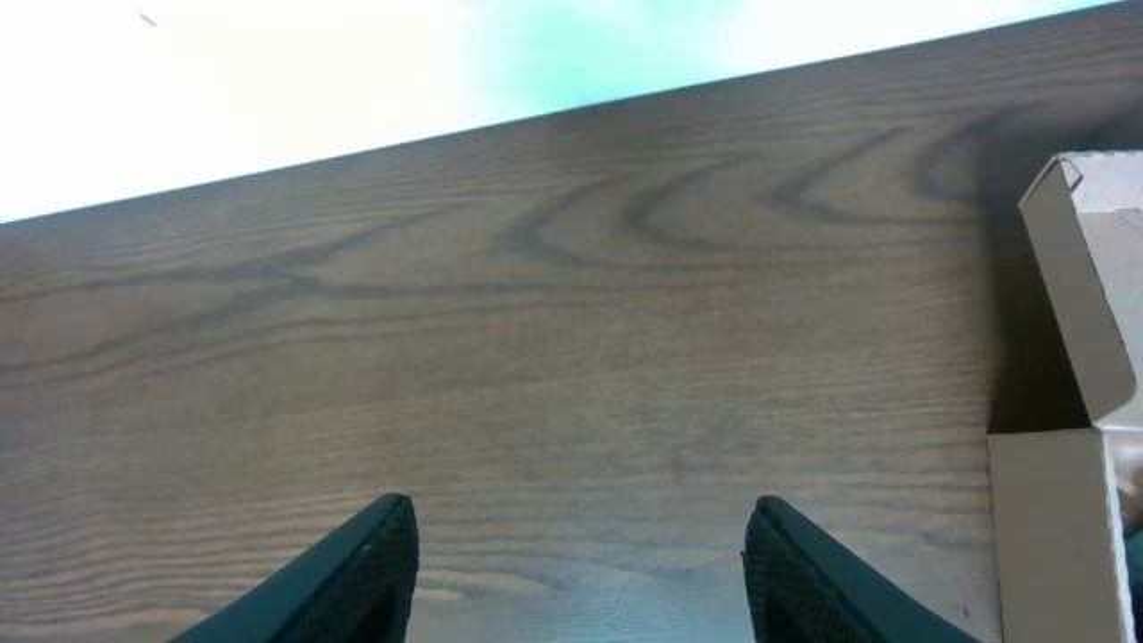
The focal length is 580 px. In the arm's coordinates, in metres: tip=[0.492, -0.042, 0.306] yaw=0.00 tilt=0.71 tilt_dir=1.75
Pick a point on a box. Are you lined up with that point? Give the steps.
Box: pixel (1065, 472)
Spot straight below the gripper: (637, 479)
Error right in the picture ≈ 0.221 m
Error up in the picture ≈ 0.008 m
Picture right, in the arm's axes = (cos(yaw), sin(yaw)) = (cos(0.00), sin(0.00)) = (1.000, 0.000)
Picture up, in the arm's axes = (-sin(yaw), cos(yaw)) = (0.000, 1.000)
Move = error right × picture right + error up × picture up = 0.221 × (1.000, 0.000) + 0.008 × (0.000, 1.000) = (0.221, 0.008) m
Target = tip + move = (0.492, -0.042) + (0.221, 0.008) = (0.713, -0.034) m
Length of the move = √(0.221² + 0.008²) = 0.221 m
Lined up (within 0.02 m)? 0.221 ≥ 0.02, so no
